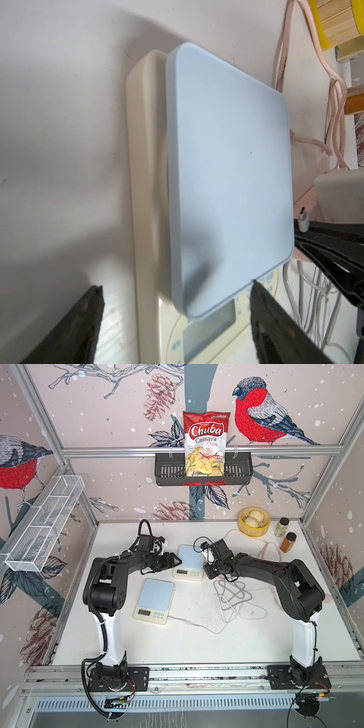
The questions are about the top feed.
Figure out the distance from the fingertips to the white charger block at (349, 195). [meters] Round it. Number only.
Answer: 0.23
